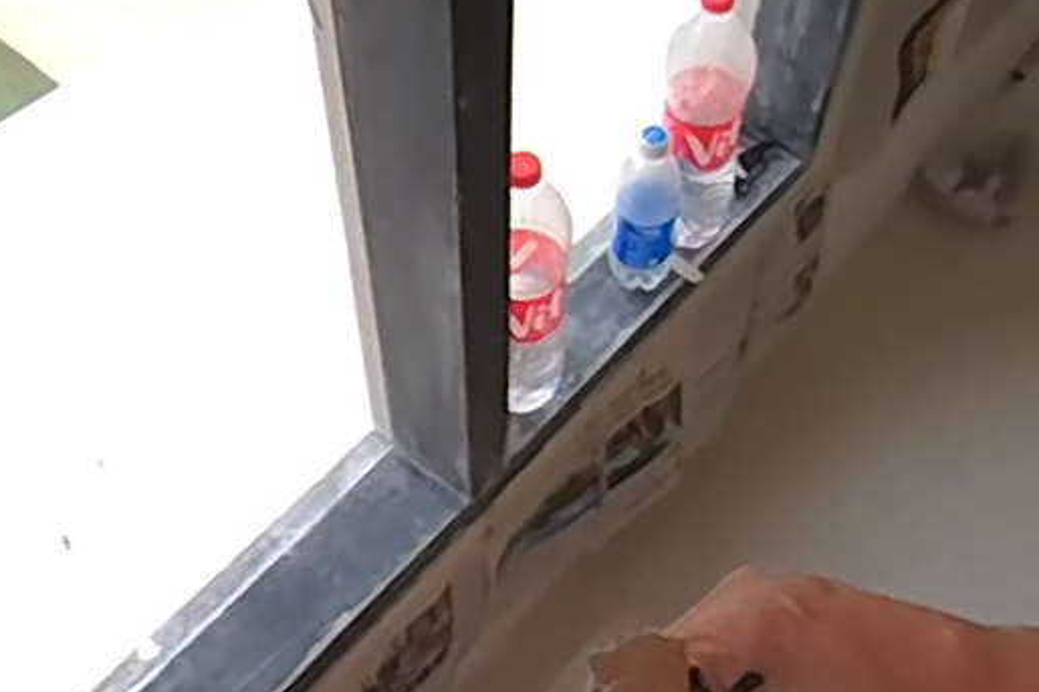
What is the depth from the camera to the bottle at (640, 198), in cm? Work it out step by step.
Edge pixels: (657, 124), (636, 291)
Actual size across the line of sight ~ 16.8 cm
Size in pixels = sqrt((657 - 636)**2 + (291 - 124)**2) = 168 px
Focal length ~ 1230 px
Depth = focal length * actual size / size in pixels = 1230 * 16.8 / 168 = 123.0 cm
